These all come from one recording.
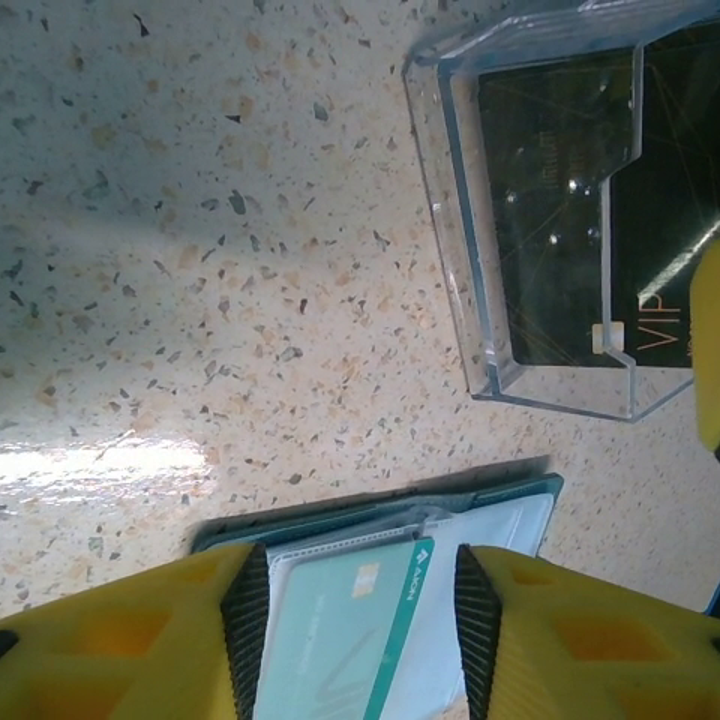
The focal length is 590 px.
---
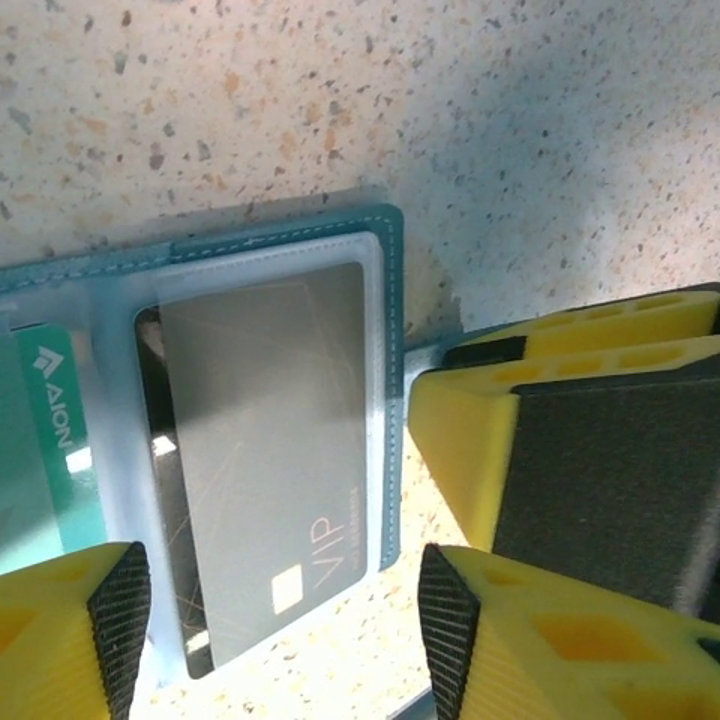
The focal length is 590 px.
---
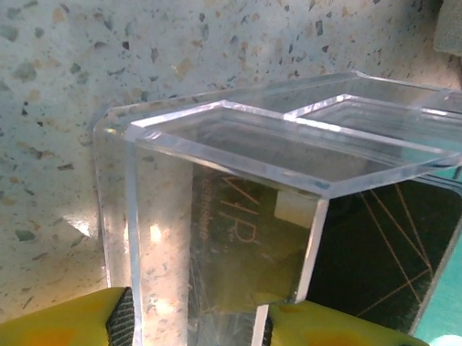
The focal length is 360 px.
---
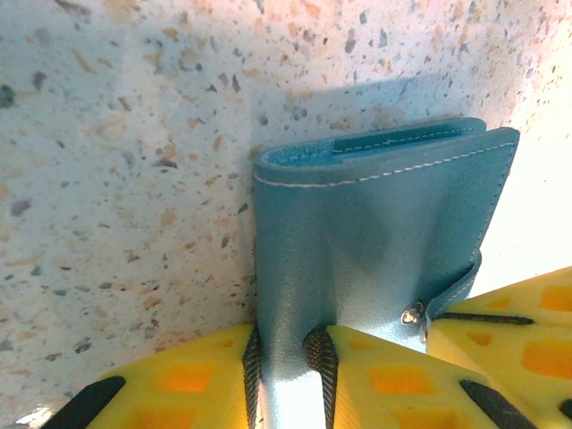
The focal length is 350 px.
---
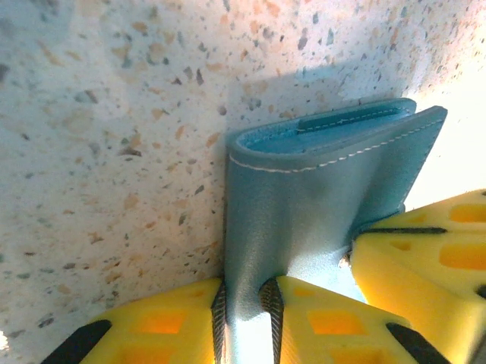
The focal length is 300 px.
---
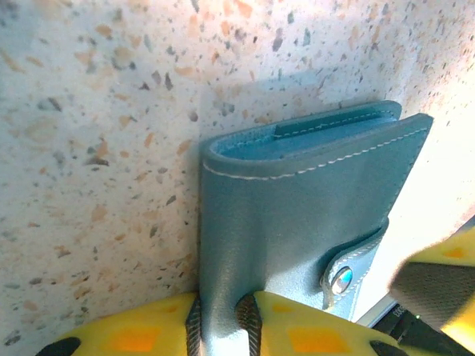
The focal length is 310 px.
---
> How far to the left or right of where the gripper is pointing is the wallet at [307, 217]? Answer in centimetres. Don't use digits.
Right by two centimetres
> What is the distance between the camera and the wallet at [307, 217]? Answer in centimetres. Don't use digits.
Eight centimetres
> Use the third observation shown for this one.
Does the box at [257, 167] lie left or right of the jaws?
Right
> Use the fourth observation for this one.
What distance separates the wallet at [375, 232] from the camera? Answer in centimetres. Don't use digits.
Eight centimetres
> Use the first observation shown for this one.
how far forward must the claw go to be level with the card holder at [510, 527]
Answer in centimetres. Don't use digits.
Ten centimetres
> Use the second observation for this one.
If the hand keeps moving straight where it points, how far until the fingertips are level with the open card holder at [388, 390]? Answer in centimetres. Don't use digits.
Six centimetres
